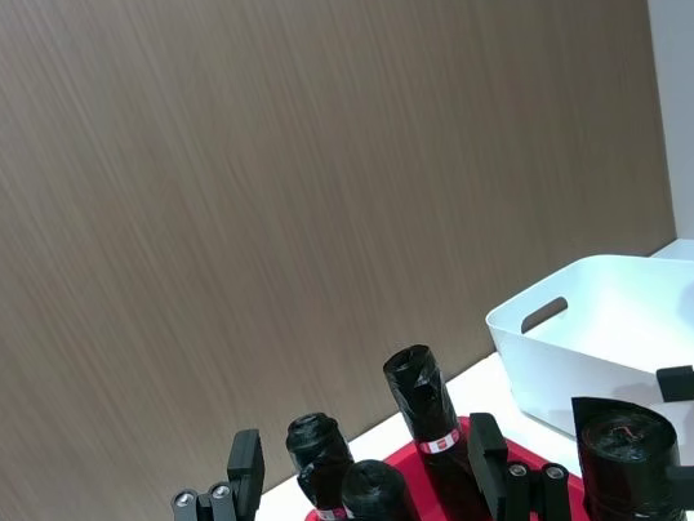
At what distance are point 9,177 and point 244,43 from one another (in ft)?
0.82

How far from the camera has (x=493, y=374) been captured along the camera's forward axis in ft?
2.13

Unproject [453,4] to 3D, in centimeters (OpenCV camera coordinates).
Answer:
(12.7, -30.6, 61.1)

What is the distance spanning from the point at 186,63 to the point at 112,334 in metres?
0.27

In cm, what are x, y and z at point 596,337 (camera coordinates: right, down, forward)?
(30.6, 9.4, 61.9)

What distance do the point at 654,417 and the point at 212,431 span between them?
0.42 meters

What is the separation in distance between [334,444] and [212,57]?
1.241 feet

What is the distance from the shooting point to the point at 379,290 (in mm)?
609

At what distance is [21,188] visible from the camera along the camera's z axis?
1.437ft

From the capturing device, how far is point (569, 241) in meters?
0.74

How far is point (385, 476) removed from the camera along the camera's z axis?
0.945 ft

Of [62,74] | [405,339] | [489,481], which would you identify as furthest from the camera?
[405,339]

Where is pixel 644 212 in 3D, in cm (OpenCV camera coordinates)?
(46.9, -7.6, 80.0)

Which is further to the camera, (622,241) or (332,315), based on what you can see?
(622,241)

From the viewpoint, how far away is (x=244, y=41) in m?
0.51

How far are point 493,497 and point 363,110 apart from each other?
486 mm

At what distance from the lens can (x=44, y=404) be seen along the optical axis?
46.0cm

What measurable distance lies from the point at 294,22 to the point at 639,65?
53.7 cm

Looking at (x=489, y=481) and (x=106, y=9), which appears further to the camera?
(x=106, y=9)

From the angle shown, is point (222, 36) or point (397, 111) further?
point (397, 111)

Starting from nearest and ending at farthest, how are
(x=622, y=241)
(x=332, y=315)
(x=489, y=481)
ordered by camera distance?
(x=489, y=481) < (x=332, y=315) < (x=622, y=241)

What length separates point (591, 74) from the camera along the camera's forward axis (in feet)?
2.35

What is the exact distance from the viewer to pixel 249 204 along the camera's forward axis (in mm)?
529
